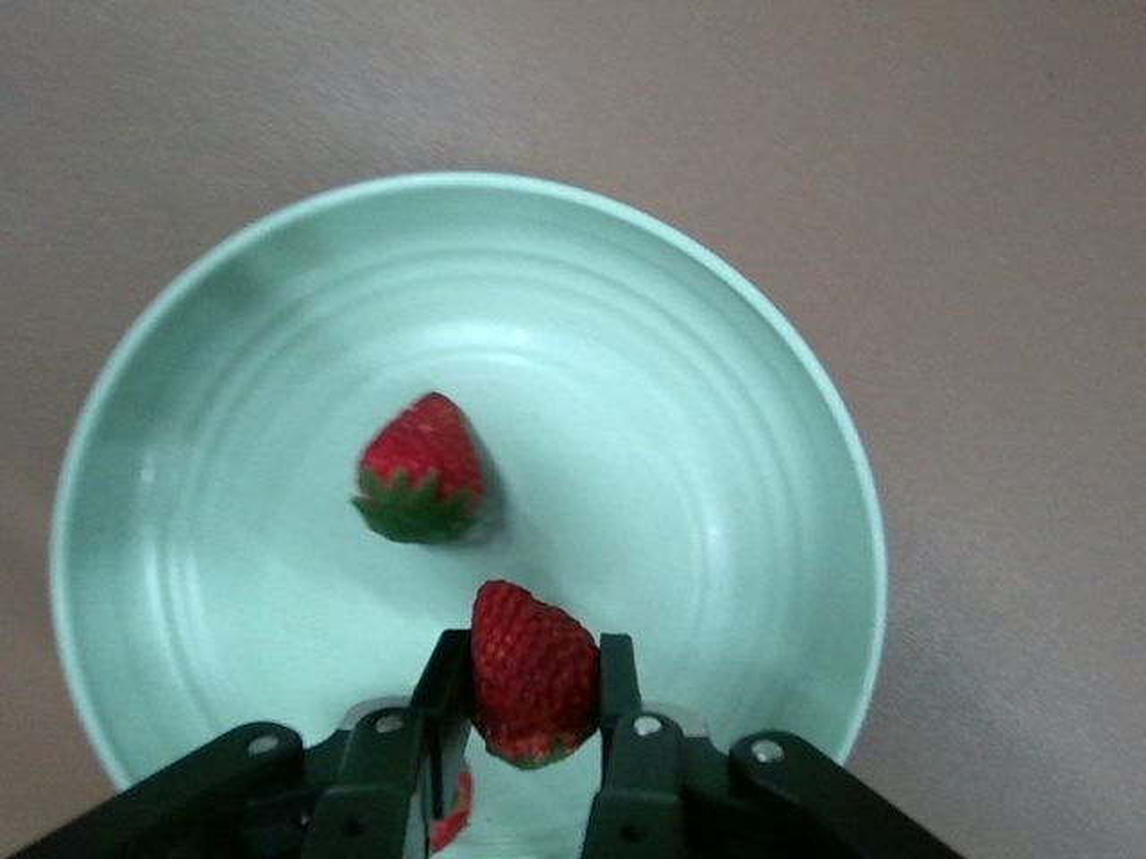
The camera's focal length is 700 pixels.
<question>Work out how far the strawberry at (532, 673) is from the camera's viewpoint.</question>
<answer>138 mm from the camera.</answer>
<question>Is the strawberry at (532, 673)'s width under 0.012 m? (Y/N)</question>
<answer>N</answer>
